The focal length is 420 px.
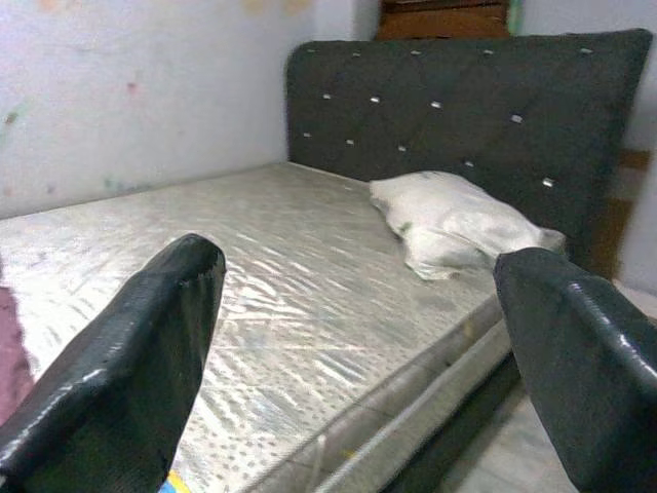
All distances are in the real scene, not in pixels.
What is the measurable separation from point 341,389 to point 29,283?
29.05 inches

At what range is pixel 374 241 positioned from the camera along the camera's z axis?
45.03 inches

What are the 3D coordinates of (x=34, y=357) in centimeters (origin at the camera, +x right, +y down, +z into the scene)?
(-49.3, 19.1, 70.0)

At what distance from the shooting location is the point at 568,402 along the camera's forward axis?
0.076 m

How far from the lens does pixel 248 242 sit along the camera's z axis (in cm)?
113.0

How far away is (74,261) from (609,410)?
1.161 meters

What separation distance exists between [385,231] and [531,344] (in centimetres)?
112.5

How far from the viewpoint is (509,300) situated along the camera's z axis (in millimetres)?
98

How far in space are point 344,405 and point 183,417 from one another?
589 mm

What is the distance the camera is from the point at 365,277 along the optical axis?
95.9cm

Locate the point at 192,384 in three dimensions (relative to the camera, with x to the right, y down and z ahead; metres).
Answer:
(-0.027, 0.028, 0.082)

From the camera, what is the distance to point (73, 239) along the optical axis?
114.7cm

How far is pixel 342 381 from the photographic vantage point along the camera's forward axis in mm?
663

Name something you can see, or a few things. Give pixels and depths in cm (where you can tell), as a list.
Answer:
- dark tufted headboard (462, 103)
- white pillow (452, 222): 102.5 cm

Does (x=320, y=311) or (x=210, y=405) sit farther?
(x=320, y=311)

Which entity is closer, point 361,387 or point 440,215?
point 361,387

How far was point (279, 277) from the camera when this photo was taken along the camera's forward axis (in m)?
0.952
